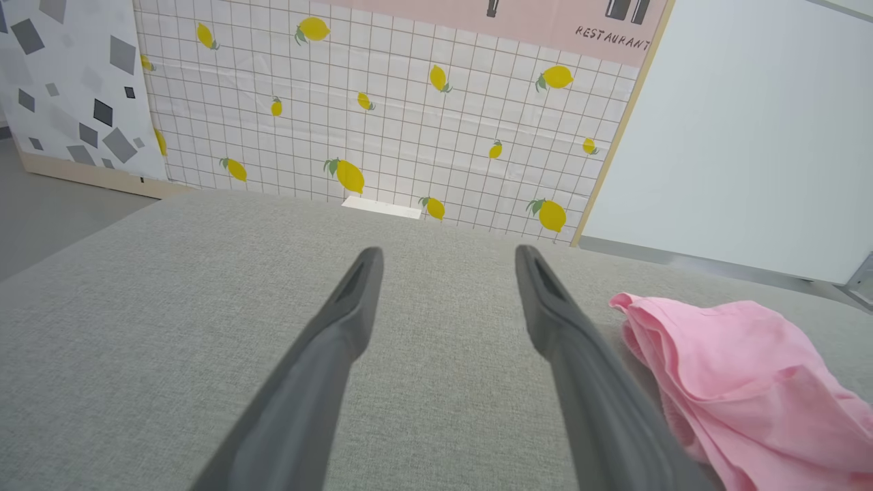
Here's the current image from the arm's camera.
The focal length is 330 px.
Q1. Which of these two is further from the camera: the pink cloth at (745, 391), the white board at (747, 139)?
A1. the white board

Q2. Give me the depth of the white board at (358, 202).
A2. 0.950 m

